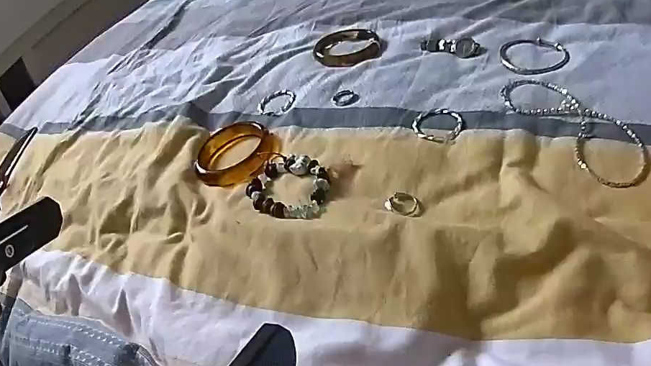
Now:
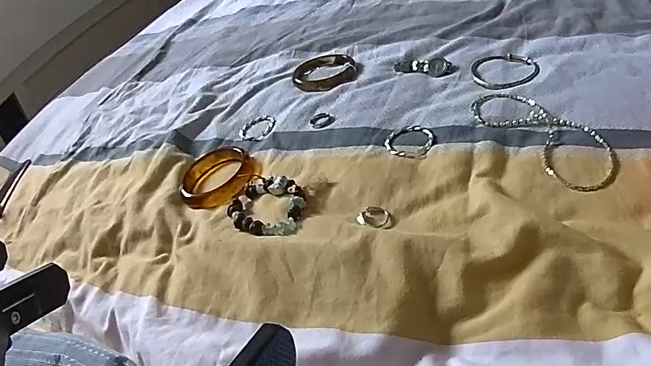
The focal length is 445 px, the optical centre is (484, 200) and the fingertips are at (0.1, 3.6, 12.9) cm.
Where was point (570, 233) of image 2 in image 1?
[603, 231]
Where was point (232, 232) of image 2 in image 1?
[252, 214]
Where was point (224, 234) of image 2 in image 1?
[243, 216]
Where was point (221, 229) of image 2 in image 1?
[240, 209]
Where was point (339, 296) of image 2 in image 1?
[365, 287]
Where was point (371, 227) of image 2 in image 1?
[399, 215]
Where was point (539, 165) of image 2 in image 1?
[572, 158]
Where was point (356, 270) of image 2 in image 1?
[384, 260]
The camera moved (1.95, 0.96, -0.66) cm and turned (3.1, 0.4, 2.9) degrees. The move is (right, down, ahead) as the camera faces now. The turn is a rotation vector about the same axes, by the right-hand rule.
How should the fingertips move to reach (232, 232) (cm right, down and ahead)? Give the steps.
Same point in image 1: (252, 214)
Lens distortion: too large to triangulate
Depth by eye ≈ 28.8 cm
Right of the camera ≈ -18.5 cm
Down from the camera ≈ 2.3 cm
Offset = (right, down, depth) − fingertips = (-18.5, 2.3, 28.8) − (0.1, 3.6, 12.9) = (-18.6, -1.3, 15.9) cm
Is that point where the fingertips would close? no
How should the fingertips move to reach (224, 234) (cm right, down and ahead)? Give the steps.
Same point in image 1: (243, 216)
Lens distortion: too large to triangulate
Depth by eye ≈ 28.7 cm
Right of the camera ≈ -19.2 cm
Down from the camera ≈ 2.5 cm
Offset = (right, down, depth) − fingertips = (-19.2, 2.5, 28.7) − (0.1, 3.6, 12.9) = (-19.3, -1.1, 15.8) cm
Is that point where the fingertips would close? no
